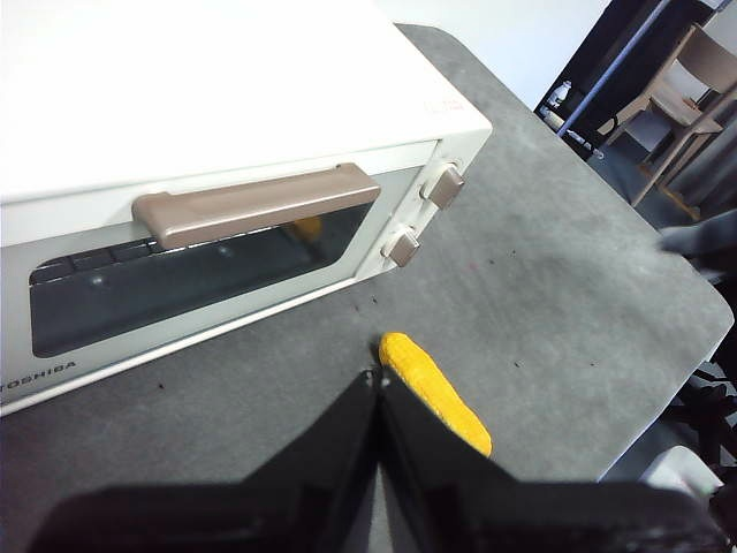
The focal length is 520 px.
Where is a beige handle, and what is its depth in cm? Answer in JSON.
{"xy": [180, 219], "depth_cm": 23.1}
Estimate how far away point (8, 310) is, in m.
0.244
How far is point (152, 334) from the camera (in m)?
0.344
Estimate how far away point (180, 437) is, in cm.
36.5
